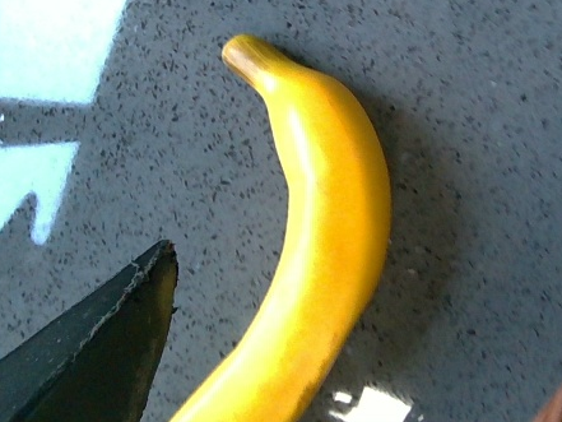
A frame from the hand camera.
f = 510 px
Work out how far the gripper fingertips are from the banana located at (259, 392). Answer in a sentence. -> The Euclidean distance from the gripper fingertips to the banana located at (259, 392) is 3.9in.
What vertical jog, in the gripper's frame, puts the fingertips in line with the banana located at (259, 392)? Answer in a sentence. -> The gripper's vertical error to the banana located at (259, 392), expressed in its own frame, is 3.5in down.
